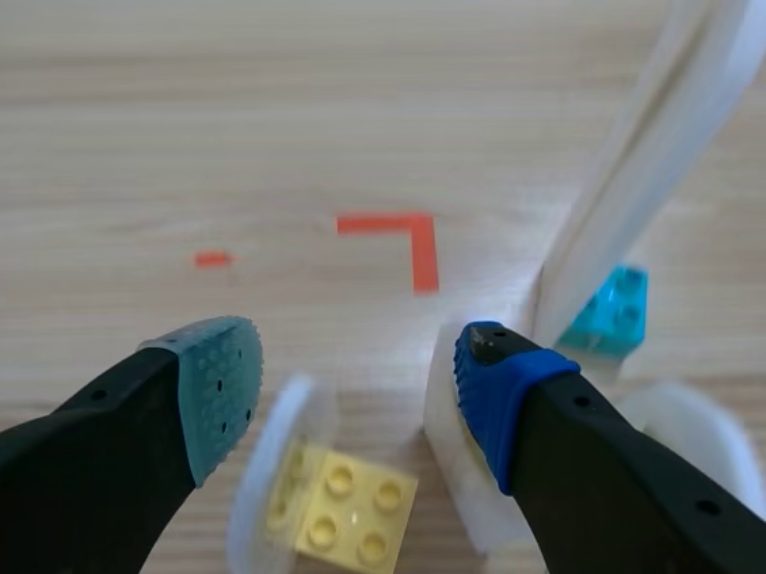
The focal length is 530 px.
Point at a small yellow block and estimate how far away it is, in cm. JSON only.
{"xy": [357, 516], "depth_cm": 18.1}
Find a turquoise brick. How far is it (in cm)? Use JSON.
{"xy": [606, 329], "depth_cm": 20.2}
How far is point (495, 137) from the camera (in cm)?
27.4
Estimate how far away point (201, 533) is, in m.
0.189
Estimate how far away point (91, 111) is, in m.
0.274
